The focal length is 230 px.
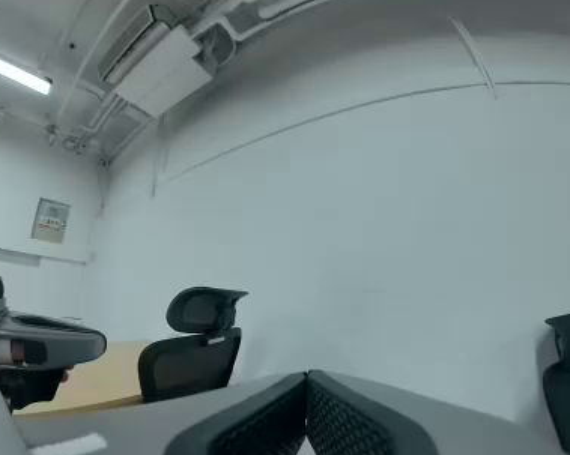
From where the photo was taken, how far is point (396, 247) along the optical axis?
33.74 inches

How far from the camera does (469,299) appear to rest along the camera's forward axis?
0.65 m

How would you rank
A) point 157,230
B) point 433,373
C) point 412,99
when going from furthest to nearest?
point 157,230, point 412,99, point 433,373

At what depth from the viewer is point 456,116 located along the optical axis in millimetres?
850

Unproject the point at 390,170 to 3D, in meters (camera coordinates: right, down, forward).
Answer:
(0.467, -0.269, 0.960)

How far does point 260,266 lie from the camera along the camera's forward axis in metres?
1.19

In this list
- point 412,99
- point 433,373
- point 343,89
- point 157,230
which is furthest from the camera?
point 157,230

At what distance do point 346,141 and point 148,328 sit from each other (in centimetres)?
197.4

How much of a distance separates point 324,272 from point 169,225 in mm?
1371

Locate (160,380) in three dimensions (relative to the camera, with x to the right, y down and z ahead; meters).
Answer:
(-0.368, 0.417, 0.523)

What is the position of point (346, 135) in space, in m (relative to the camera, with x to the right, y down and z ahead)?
(0.309, -0.483, 1.135)

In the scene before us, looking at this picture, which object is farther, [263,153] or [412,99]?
[263,153]

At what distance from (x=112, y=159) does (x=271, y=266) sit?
3577 millimetres

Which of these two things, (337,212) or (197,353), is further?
(337,212)

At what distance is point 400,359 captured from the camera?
71.6 centimetres

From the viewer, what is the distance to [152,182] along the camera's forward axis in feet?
7.01

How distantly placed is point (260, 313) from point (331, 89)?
1343 millimetres

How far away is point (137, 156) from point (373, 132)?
278.6 cm

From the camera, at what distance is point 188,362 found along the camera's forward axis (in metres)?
0.62

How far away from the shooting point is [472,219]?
28.23 inches

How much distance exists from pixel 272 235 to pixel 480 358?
1090 mm

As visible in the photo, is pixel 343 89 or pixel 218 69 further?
pixel 218 69

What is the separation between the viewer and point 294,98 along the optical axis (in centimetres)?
141.2
